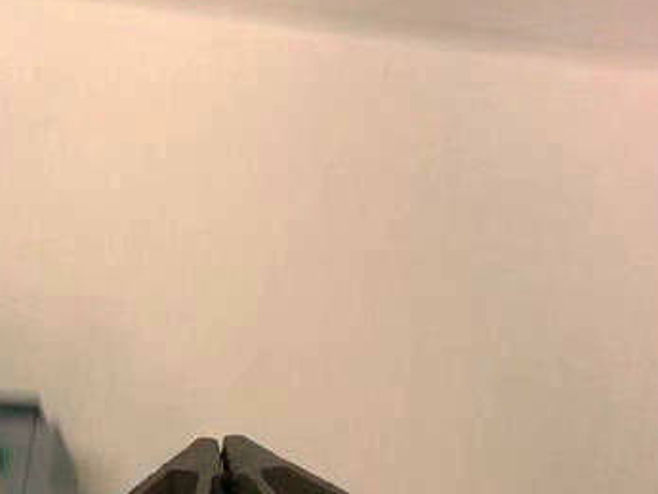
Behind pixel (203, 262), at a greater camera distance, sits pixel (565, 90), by 11.6 cm.
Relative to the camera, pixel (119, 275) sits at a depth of 48.7 cm.
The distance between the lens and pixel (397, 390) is 47.4 cm.
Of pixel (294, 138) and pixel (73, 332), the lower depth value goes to pixel (73, 332).
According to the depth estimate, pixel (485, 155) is 57.7 cm from the camera.
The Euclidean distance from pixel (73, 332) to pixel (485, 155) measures 29.7 cm.
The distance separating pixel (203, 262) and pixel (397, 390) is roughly 14.0 cm.
